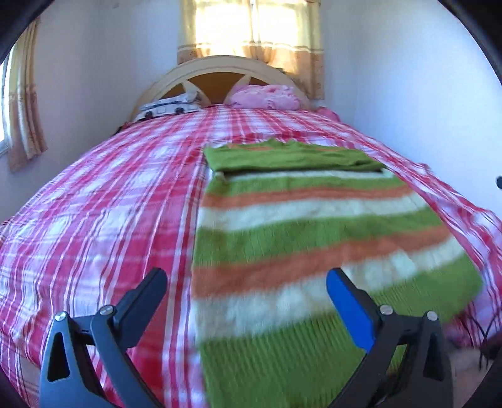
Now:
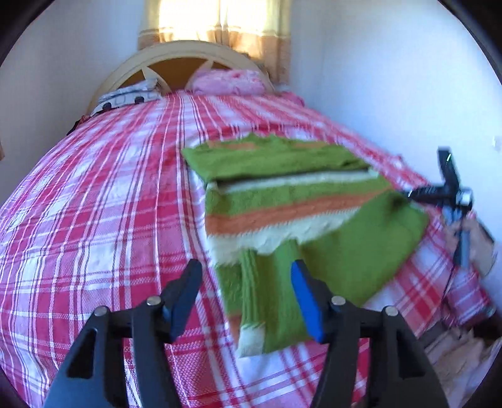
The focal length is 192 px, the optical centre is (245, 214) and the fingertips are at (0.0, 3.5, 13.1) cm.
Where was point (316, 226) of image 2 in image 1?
[305, 209]
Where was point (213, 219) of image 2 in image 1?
[209, 198]
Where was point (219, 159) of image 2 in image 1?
[233, 156]
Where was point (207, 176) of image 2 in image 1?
[215, 166]
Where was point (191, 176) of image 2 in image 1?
[207, 170]
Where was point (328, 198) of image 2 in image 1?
[328, 189]
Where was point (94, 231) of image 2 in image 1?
[117, 203]
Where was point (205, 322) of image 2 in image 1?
[176, 275]
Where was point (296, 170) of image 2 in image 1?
[302, 166]
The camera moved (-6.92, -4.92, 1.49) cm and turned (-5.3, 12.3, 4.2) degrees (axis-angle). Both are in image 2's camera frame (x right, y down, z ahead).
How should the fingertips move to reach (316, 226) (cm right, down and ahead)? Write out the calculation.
Match in image 1: (305, 209)
Lens distortion: small
Corrected for the turn = (305, 209) rotated by (5.3, -12.3, -4.2) degrees = (261, 189)
Shift in x = 261 − 316 = -55 px
Pixels from centre = 261 − 245 = 16 px
Depth = (focal length × move right − pixels from centre × move ahead) / shift = (192 × (-6.92) − 16 × 1.49) / (-55) = (-1328.64 − 23.84) / (-55) = -1352.48 / (-55) = 24.6 cm
Right of the camera ≈ 9.5 cm
Down from the camera ≈ 1.6 cm
From the fingertips = (right, down, depth) − fingertips = (9.5, 1.6, 24.6) − (0.0, 3.5, 13.1) = (9.5, -1.9, 11.5) cm
Would closing now pinch that exact spot? no
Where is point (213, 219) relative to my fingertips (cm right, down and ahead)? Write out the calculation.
Match in image 1: (209, 198)
Lens distortion: small
Corrected for the turn = (209, 198) rotated by (5.3, -12.3, -4.2) degrees = (161, 183)
Shift in x = 161 − 213 = -52 px
Pixels from centre = 161 − 245 = -84 px
Depth = (focal length × move right − pixels from centre × move ahead) / shift = (192 × (-6.92) − (-84) × 1.49) / (-52) = (-1328.64 − (-125.16)) / (-52) = -1203.48 / (-52) = 23.1 cm
Right of the camera = (x − centre x) × depth / focal length = (213 − 245) × 23.1 / 192 = -3.9 cm
Down from the camera = (y − centre y) × depth / focal length = (219 − 214) × 23.1 / 192 = 0.6 cm
From the fingertips = (right, down, depth) − fingertips = (-3.9, 0.6, 23.1) − (0.0, 3.5, 13.1) = (-3.9, -2.9, 10.0) cm
Would closing now pinch that exact spot? no
